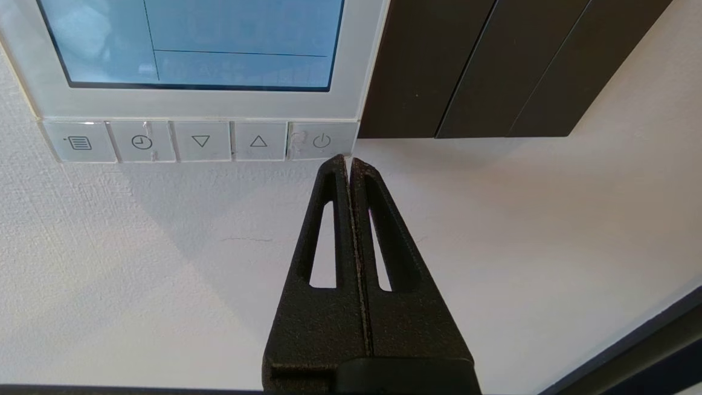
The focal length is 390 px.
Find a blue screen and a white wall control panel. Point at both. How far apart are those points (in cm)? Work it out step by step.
Blue screen: pixel (201, 20), depth ≈ 8.7 cm
White wall control panel: pixel (194, 108), depth ≈ 10.4 cm
Offset in the image plane ≈ 1.8 cm
Depth offset = 10.4 − 8.7 = 1.7 cm
Straight-line distance = √(offset in the image plane² + depth offset²) = √(1.8² + 1.7²) = 2.5 cm
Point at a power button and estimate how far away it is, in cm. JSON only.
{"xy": [321, 140], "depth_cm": 11.5}
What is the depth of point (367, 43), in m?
0.096
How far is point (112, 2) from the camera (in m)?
0.082
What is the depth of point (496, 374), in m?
0.389
